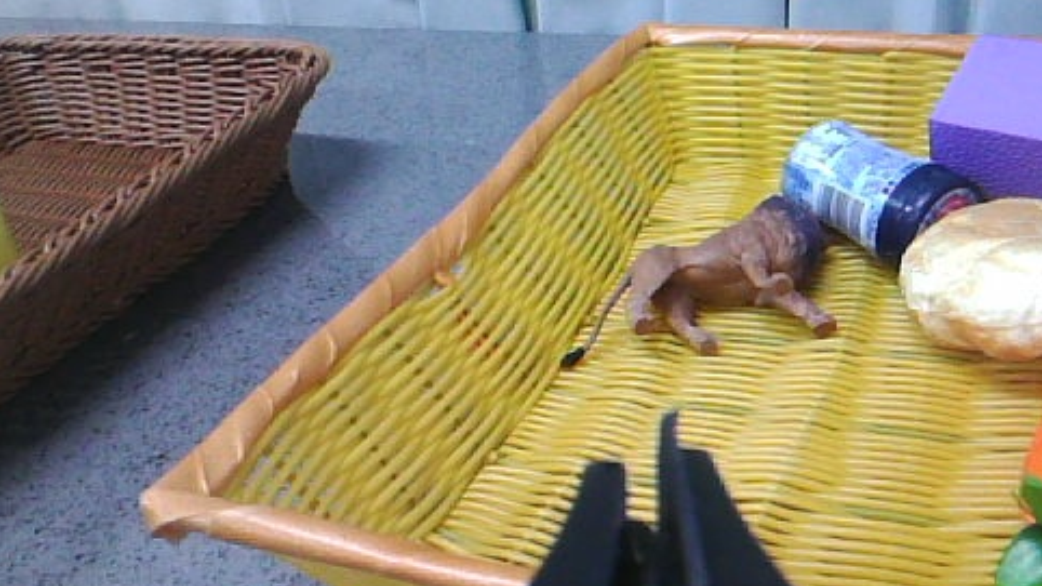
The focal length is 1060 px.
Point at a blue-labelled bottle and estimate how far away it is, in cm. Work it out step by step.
Location: (870, 187)
Edge pixels: (854, 238), (898, 150)
Size in pixels = √((898 − 854)² + (238 − 150)²) = 98 px
Physical size ≈ 4.2 cm
Depth = focal length × physical size ÷ size in pixels = 1060 × 4.2 ÷ 98 = 45.4 cm
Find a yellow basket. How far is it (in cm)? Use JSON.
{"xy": [379, 550], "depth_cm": 24.5}
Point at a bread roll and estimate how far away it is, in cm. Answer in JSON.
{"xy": [1027, 277], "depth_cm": 36.3}
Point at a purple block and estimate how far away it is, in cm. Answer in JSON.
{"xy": [1023, 117], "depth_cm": 44.5}
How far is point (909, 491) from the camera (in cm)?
34.8
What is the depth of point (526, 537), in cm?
34.0
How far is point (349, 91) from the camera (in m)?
0.72
